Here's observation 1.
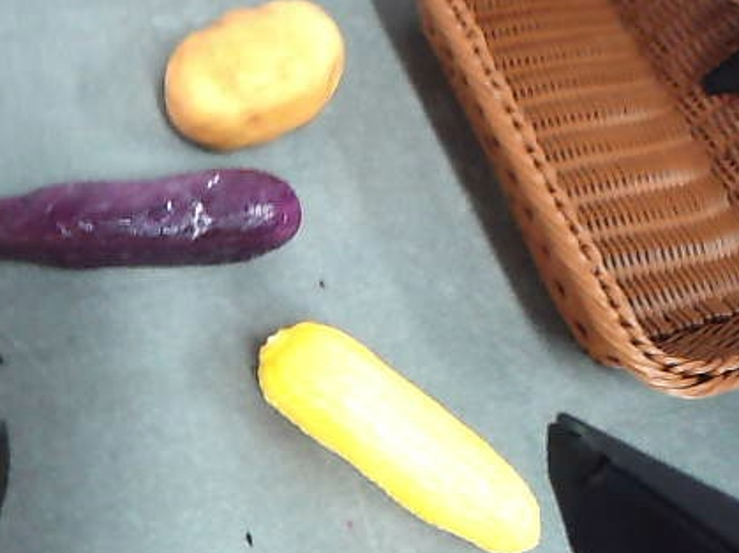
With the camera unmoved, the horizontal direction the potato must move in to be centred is right.
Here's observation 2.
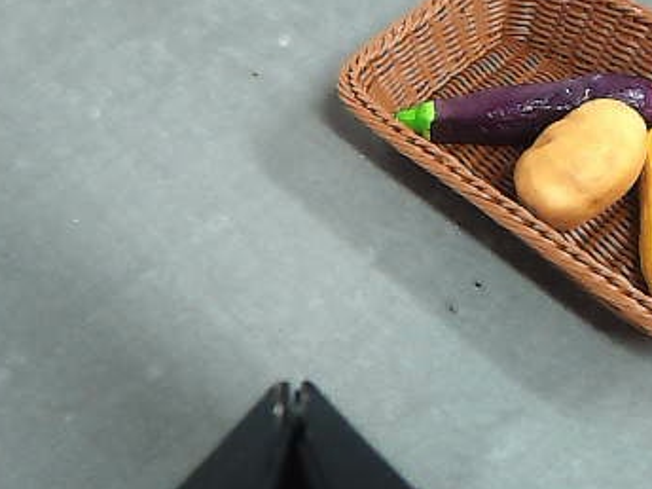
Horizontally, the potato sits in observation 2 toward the right.
